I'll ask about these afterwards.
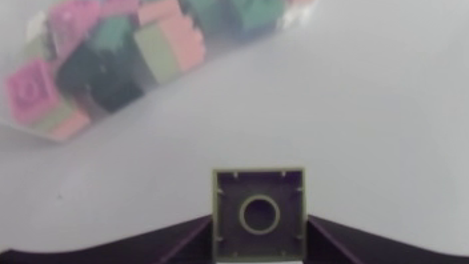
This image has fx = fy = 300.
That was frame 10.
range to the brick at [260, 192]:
10 cm.
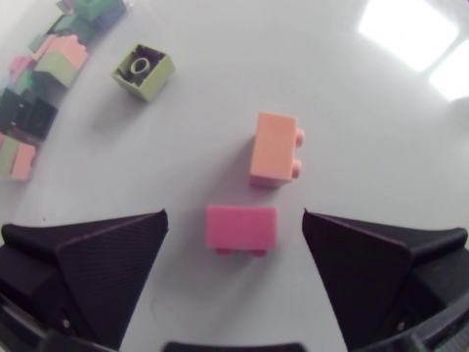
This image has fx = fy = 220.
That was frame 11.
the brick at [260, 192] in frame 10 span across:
3 cm.
